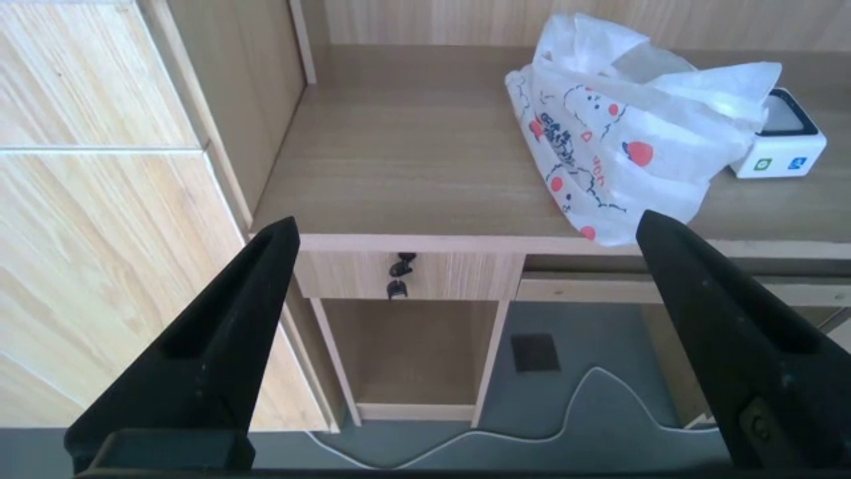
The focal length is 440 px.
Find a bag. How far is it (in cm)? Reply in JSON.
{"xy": [612, 147], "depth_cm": 41.1}
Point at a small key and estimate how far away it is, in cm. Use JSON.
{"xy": [398, 273], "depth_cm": 50.3}
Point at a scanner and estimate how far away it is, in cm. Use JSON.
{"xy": [785, 133], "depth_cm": 51.0}
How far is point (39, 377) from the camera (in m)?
0.73
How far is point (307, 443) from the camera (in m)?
0.97
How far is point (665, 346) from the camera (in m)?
1.06
